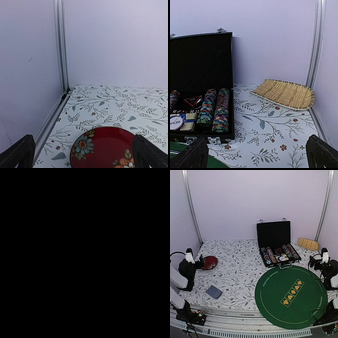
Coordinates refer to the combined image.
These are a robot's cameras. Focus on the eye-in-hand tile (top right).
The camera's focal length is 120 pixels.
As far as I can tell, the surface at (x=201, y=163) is 81 mm from the camera.
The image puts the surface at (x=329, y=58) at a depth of 350 mm.
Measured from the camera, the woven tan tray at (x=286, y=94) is 435 mm away.
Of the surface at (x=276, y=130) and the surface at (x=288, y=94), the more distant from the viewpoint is the surface at (x=288, y=94).
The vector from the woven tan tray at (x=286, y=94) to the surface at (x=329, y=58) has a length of 205 mm.
